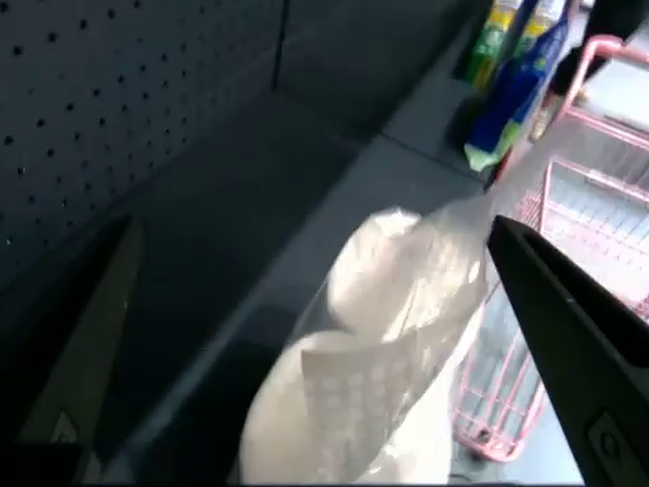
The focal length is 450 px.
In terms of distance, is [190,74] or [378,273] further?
[190,74]

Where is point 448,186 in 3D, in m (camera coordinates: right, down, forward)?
(0.135, -0.063, 0.511)

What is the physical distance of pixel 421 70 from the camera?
0.691m

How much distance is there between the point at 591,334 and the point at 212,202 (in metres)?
0.374

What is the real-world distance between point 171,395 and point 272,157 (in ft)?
0.910

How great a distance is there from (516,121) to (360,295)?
41.4 centimetres

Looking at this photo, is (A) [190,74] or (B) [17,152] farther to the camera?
(A) [190,74]

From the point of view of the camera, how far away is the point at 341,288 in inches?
7.53

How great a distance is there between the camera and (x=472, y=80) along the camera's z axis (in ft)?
2.238

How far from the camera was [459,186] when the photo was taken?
51.5 cm

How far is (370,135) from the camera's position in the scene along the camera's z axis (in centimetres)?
54.9

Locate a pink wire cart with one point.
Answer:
[624, 204]

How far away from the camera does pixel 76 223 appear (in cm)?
35.7

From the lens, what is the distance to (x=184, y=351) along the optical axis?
318mm

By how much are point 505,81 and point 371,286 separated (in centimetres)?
42.9

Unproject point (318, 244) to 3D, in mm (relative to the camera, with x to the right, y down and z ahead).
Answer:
(-7, 1, 414)

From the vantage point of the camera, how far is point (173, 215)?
1.313 ft
